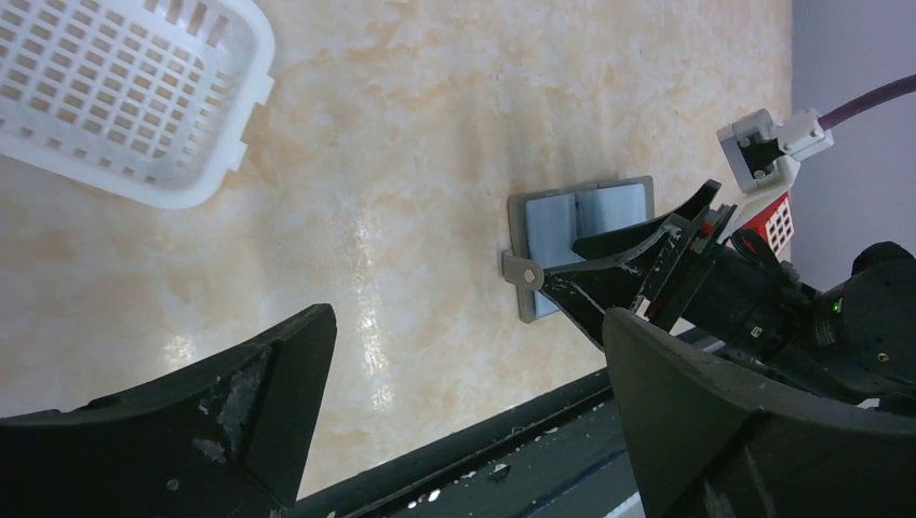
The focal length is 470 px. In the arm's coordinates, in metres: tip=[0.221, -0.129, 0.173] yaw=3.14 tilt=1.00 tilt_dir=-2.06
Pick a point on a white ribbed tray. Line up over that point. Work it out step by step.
White ribbed tray: at (119, 97)
Going straight down, the gripper lands at: (306, 285)
Offset right in the image ≈ -0.091 m
Offset up in the image ≈ 0.094 m
Image right, in the arm's axes = (cos(yaw), sin(yaw)) = (cos(3.14), sin(3.14)) = (-1.000, 0.002)
Image up, in the arm's axes = (-sin(yaw), cos(yaw)) = (-0.002, -1.000)
Move = offset right × image right + offset up × image up = -0.091 × (-1.000, 0.002) + 0.094 × (-0.002, -1.000) = (0.091, -0.094) m
Target = tip + move = (0.221, -0.129) + (0.091, -0.094) = (0.312, -0.223) m
Distance to move = √(0.091² + (-0.094)²) = 0.131 m
Lined up before the move (within 0.02 m)? 0.131 ≥ 0.02, so no
